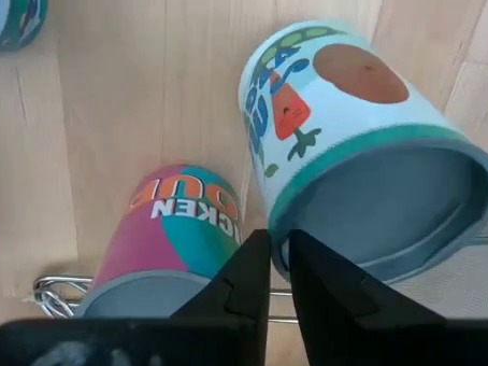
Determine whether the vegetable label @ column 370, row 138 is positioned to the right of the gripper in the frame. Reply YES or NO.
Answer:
YES
